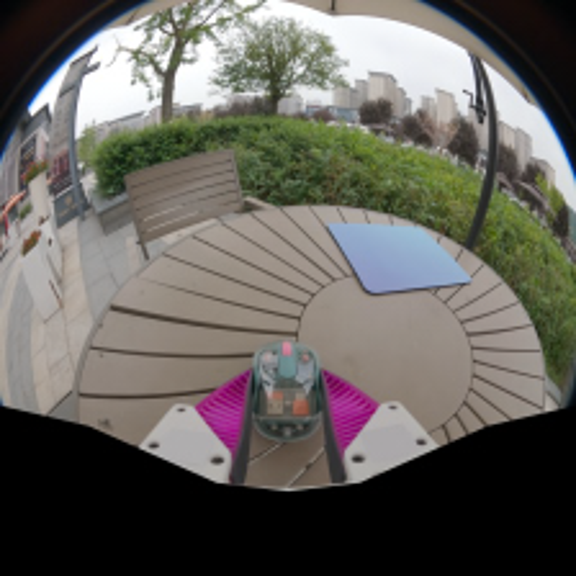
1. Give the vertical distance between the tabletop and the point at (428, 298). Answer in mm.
approximately 0 millimetres
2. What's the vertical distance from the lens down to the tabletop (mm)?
approximately 203 millimetres
